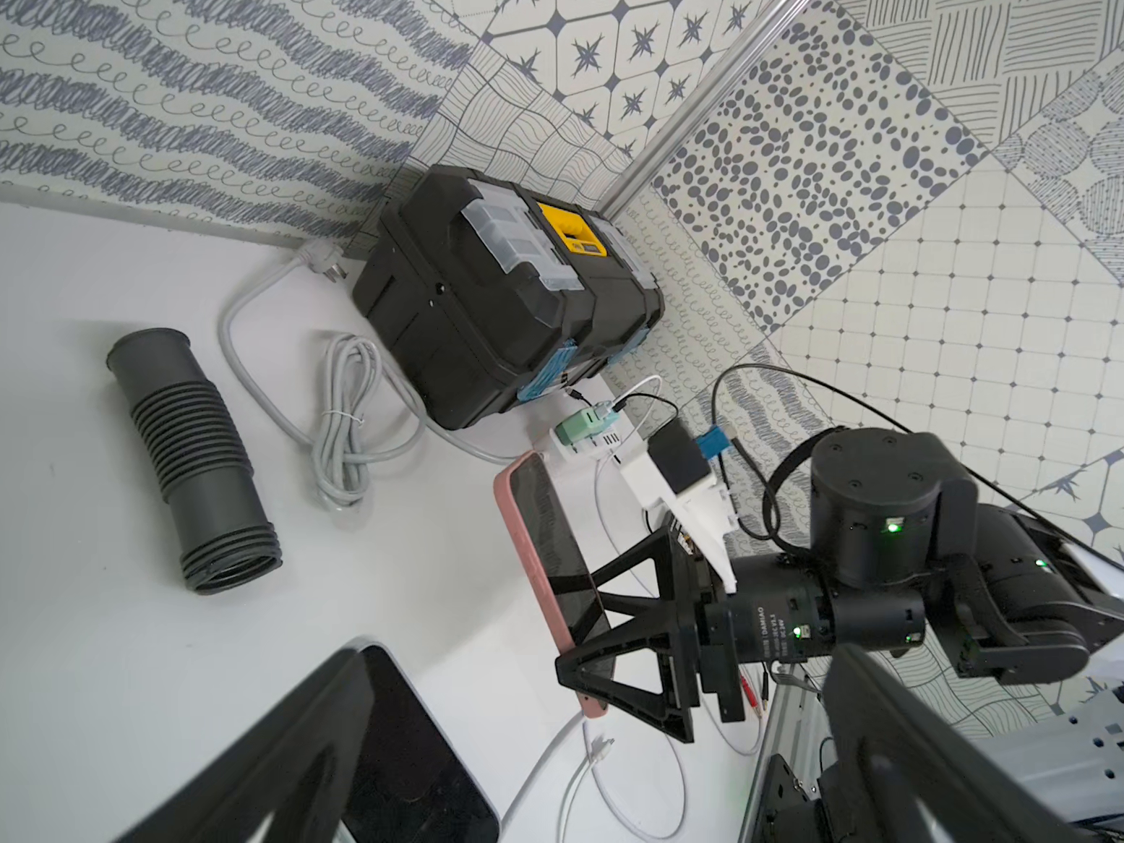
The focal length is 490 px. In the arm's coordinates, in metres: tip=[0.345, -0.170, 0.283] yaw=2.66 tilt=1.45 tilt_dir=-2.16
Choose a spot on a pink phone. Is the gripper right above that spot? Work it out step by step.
Pink phone: pixel (551, 558)
Spot straight below the gripper: below the picture
Gap right in the picture ~ 0.072 m
Gap up in the picture ~ 0.128 m
Picture right, in the arm's axes = (cos(yaw), sin(yaw)) = (cos(2.66), sin(2.66)) = (-0.886, 0.463)
Picture up, in the arm's axes = (-sin(yaw), cos(yaw)) = (-0.463, -0.886)
Move = gap right * picture right + gap up * picture up = 0.072 * (-0.886, 0.463) + 0.128 * (-0.463, -0.886) = (-0.123, -0.080) m
New position = tip + move = (0.345, -0.170) + (-0.123, -0.080) = (0.222, -0.250) m
Distance to move = sqrt((-0.123)**2 + (-0.080)**2) = 0.147 m
Lined up (within 0.02 m)? 0.147 >= 0.02, so no
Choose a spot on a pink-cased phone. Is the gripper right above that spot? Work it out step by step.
Pink-cased phone: pixel (595, 708)
Spot straight below the gripper: below the picture
Gap right in the picture ~ 0.139 m
Gap up in the picture ~ 0.083 m
Picture right, in the arm's axes = (cos(yaw), sin(yaw)) = (cos(2.66), sin(2.66)) = (-0.886, 0.463)
Picture up, in the arm's axes = (-sin(yaw), cos(yaw)) = (-0.463, -0.886)
Move = gap right * picture right + gap up * picture up = 0.139 * (-0.886, 0.463) + 0.083 * (-0.463, -0.886) = (-0.162, -0.009) m
New position = tip + move = (0.345, -0.170) + (-0.162, -0.009) = (0.183, -0.179) m
Distance to move = sqrt((-0.162)**2 + (-0.009)**2) = 0.162 m
Lined up (within 0.02 m)? 0.162 >= 0.02, so no
